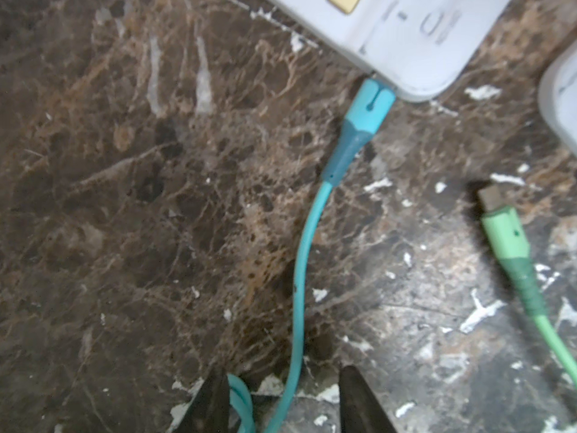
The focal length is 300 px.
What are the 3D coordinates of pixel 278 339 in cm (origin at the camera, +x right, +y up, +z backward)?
(-0.4, -4.1, -10.9)

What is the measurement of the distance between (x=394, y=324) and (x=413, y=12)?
0.093 m

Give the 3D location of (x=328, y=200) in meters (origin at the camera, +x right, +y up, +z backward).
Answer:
(0.013, 0.005, -0.103)

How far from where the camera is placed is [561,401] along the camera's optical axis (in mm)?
106

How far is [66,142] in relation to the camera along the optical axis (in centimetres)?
10.5

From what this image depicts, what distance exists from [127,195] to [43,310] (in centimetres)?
5.3

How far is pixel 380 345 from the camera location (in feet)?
0.351

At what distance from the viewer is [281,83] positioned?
0.099 m

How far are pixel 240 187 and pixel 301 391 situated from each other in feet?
0.234

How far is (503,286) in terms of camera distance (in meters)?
0.103

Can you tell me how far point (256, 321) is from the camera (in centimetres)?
10.8

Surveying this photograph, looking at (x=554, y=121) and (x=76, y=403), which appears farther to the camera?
(x=76, y=403)

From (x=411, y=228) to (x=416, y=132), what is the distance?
0.029m

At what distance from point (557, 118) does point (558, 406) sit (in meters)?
0.090

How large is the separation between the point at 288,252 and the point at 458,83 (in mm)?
75

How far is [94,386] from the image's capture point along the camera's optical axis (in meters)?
0.115

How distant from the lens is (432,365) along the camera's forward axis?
4.20 inches

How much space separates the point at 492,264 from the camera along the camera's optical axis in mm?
102

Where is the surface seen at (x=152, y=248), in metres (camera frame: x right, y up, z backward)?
(-0.049, -0.011, -0.108)
